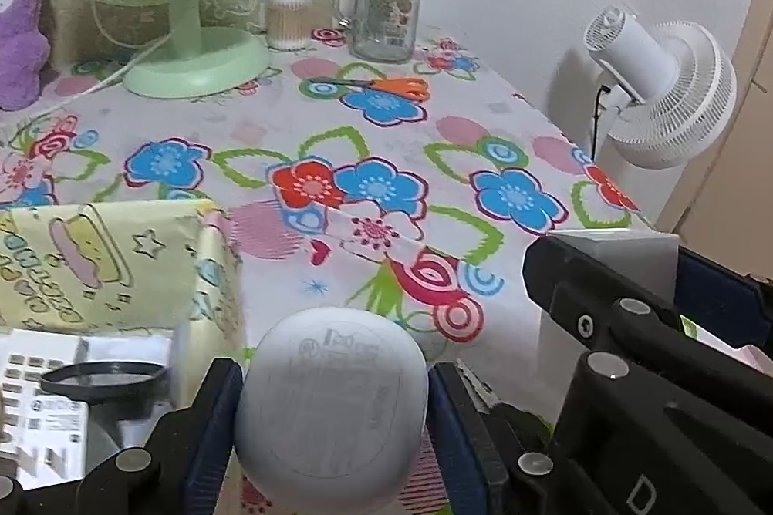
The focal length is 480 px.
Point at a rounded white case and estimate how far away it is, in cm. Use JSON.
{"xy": [334, 415], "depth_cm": 10.0}
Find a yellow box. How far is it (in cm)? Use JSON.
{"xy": [31, 248], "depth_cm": 19.3}
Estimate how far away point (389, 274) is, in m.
0.30
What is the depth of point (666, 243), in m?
0.12
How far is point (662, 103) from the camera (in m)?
0.60
